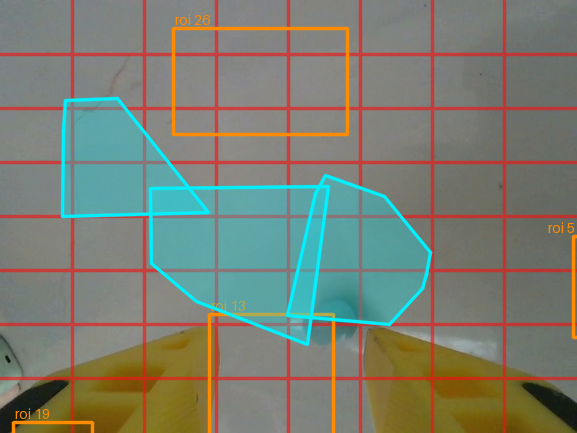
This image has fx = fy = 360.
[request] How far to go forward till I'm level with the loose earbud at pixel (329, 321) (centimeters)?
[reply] The loose earbud at pixel (329, 321): 3.0 cm.
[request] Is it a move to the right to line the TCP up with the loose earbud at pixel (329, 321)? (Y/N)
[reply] Y
